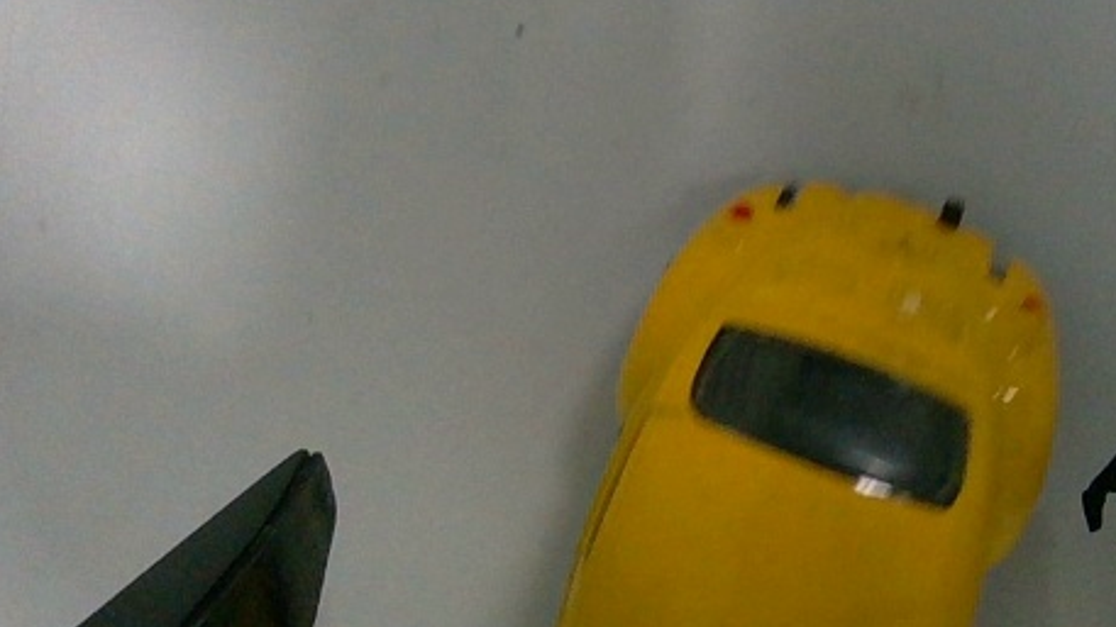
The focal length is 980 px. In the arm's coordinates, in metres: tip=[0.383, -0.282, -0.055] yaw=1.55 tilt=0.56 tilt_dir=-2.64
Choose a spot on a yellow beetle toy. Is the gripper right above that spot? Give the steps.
Yellow beetle toy: pixel (819, 581)
Where the gripper would land: (707, 458)
Error right in the image: about 0.013 m
Error up in the image: about -0.006 m
Image right, in the arm's axes = (cos(yaw), sin(yaw)) = (cos(1.55), sin(1.55)) = (0.021, 1.000)
Image up, in the arm's axes = (-sin(yaw), cos(yaw)) = (-1.000, 0.021)
Move = error right * image right + error up * image up = 0.013 * (0.021, 1.000) + (-0.006) * (-1.000, 0.021) = (0.006, 0.013) m
Goal = tip + move = (0.383, -0.282) + (0.006, 0.013) = (0.389, -0.269) m
Length of the move = sqrt(0.006^2 + 0.013^2) = 0.014 m
Lined up (within 0.02 m)? 0.014 < 0.02, so yes
